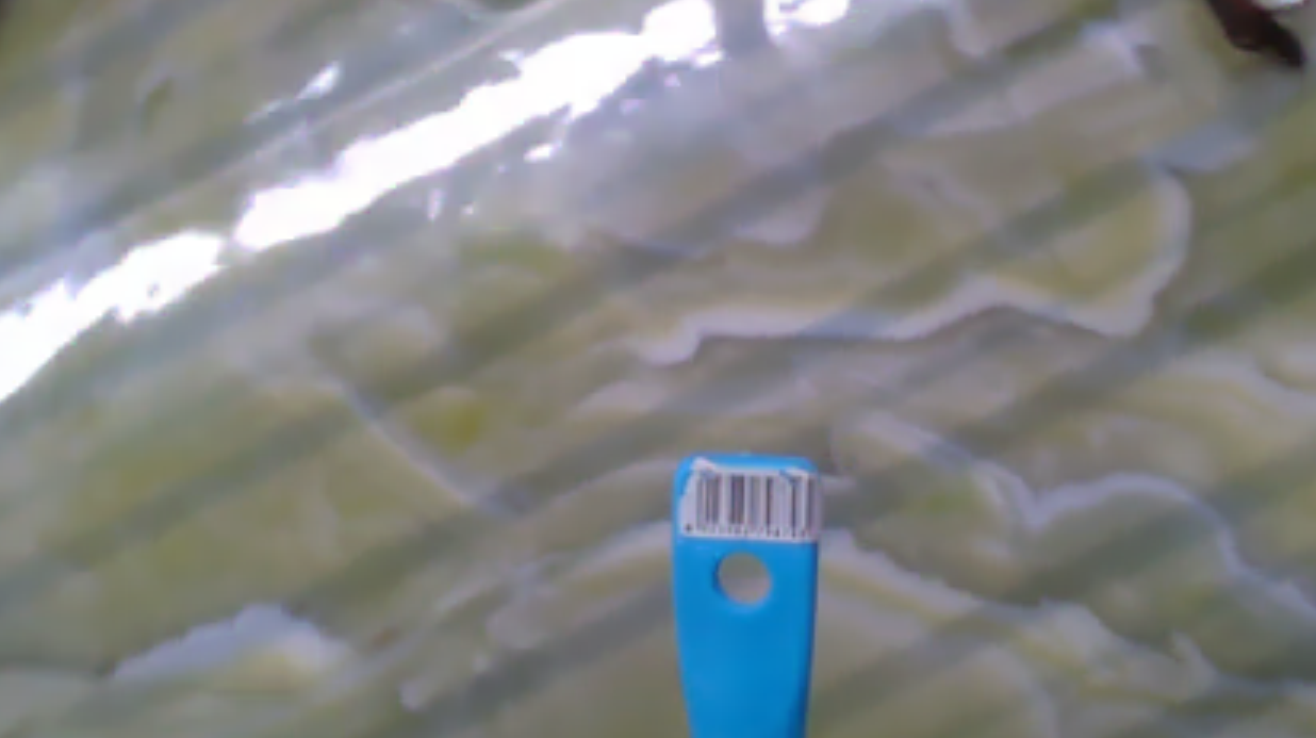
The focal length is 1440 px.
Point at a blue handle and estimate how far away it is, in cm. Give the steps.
Position in the image: (749, 496)
Edge pixels: (681, 661), (809, 661)
Apparent size = 809 - 681 = 128 px
True size ≈ 1.4 cm
Distance from the camera = focal length * true size / apparent size = 1440 * 1.4 / 128 = 15.7 cm
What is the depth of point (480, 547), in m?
0.360
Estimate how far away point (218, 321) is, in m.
0.374
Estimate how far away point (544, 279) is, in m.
0.367
